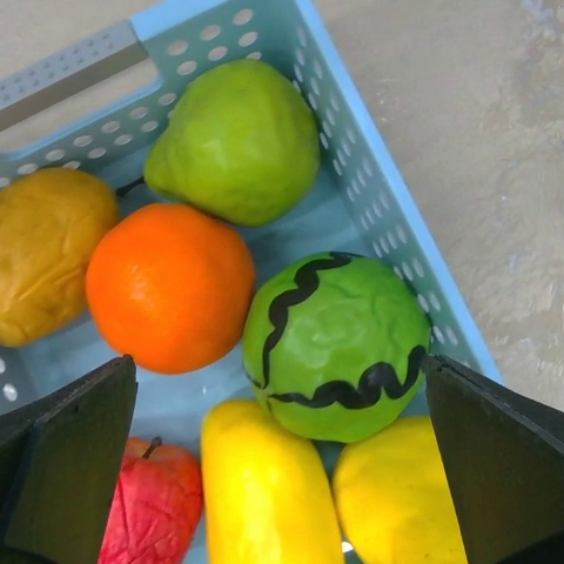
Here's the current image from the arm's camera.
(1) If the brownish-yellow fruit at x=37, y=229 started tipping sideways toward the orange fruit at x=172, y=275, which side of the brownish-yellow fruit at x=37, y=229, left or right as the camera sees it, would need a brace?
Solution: right
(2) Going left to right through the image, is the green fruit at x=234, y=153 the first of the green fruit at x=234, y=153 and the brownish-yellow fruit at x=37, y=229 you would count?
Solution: no
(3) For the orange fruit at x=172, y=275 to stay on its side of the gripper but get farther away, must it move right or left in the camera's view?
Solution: left
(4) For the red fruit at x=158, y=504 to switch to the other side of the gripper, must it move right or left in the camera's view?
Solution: right
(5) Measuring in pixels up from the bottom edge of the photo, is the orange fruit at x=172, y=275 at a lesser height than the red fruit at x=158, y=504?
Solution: no
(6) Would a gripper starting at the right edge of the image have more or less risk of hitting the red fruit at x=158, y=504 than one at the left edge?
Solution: less
